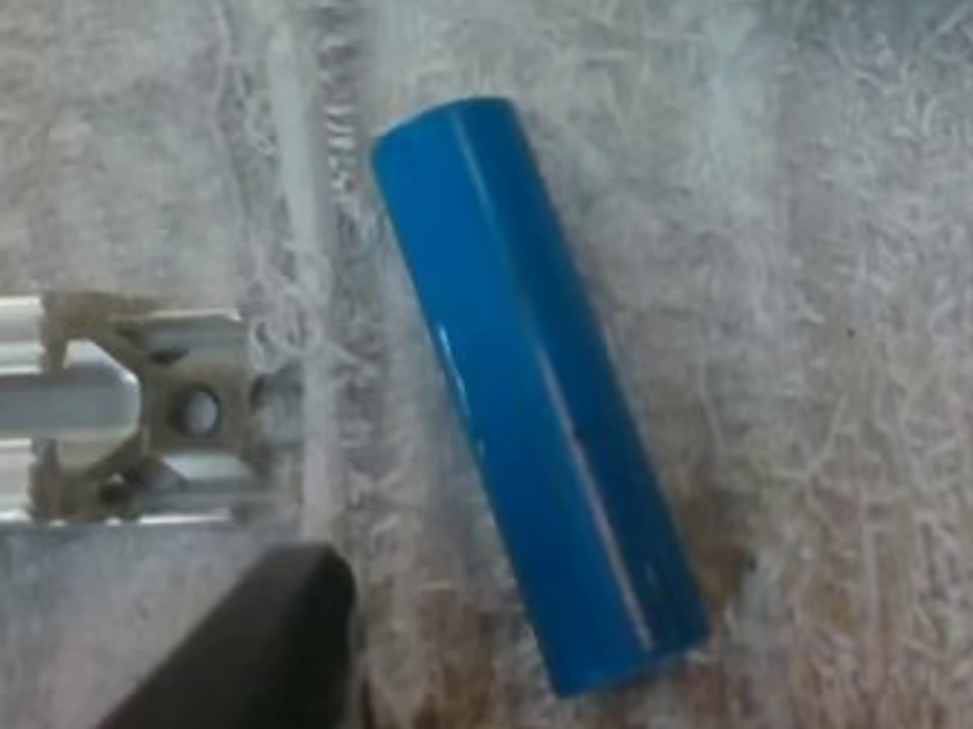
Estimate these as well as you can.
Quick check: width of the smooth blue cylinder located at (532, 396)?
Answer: 18 mm
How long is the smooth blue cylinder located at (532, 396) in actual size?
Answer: 65 mm
